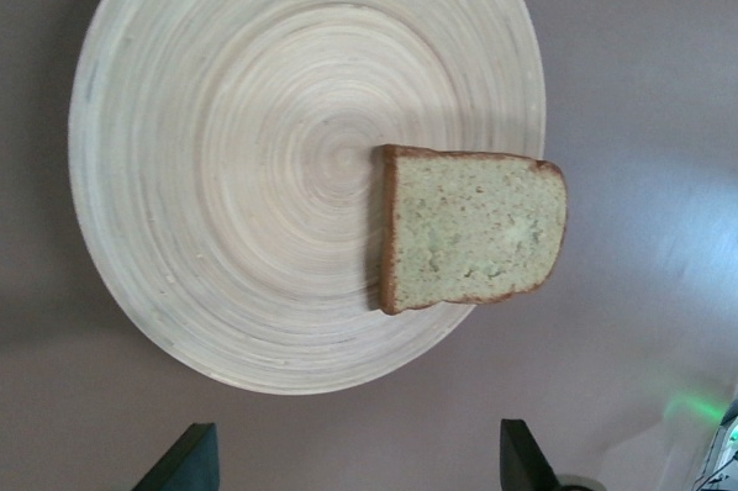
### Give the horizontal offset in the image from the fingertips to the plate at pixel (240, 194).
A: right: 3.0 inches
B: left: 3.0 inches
B

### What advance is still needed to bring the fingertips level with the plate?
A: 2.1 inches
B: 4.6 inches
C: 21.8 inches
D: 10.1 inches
B

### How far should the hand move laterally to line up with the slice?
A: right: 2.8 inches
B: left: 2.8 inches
A

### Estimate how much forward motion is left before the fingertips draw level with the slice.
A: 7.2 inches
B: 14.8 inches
A

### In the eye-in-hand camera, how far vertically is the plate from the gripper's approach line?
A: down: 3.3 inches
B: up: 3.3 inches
B

